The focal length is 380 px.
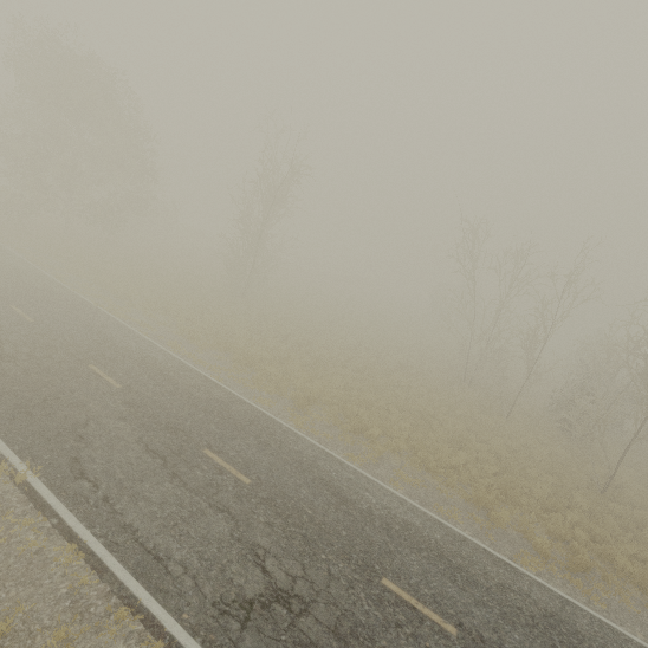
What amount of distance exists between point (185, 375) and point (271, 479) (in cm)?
647

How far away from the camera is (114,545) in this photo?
760cm

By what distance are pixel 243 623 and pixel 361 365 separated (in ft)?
55.5

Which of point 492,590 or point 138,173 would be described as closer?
point 492,590

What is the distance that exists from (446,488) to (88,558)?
11004mm

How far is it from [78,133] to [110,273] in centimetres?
1418

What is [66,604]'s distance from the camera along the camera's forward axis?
21.4 ft

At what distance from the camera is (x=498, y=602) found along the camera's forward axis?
29.3ft

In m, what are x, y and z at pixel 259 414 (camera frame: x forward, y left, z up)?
(14.13, 2.39, -3.41)

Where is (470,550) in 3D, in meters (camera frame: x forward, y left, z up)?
(10.48, -4.15, -6.44)

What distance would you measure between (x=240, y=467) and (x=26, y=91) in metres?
32.8

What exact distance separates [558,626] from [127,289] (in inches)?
991

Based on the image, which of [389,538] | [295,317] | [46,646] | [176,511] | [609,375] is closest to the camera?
[46,646]

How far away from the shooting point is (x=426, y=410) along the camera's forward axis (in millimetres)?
18891

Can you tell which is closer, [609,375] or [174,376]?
[174,376]

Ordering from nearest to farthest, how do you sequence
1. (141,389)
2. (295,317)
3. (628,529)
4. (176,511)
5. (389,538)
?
(176,511) < (389,538) < (141,389) < (628,529) < (295,317)

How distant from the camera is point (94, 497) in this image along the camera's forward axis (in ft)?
27.9

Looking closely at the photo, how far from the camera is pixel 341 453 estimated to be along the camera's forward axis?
13607 mm

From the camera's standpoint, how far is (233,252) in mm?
30462

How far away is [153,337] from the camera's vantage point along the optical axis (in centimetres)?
1825

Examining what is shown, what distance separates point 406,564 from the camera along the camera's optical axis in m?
9.19

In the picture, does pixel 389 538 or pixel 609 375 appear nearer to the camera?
pixel 389 538
